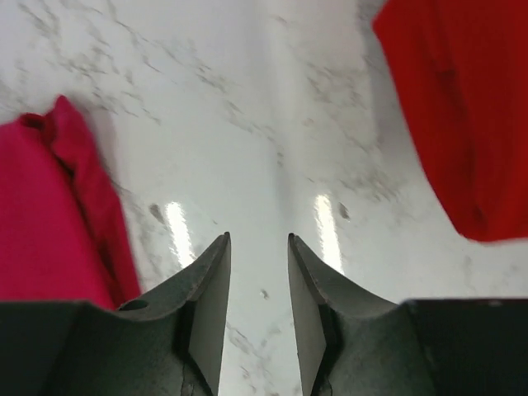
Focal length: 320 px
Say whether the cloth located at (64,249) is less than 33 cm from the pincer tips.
yes
